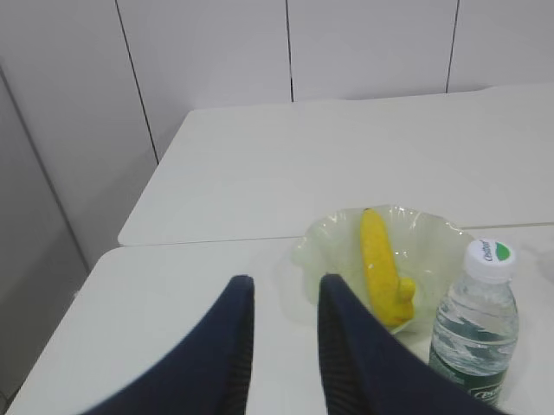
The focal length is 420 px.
wall panels (x, y)	(216, 60)
plate position in the image	(325, 246)
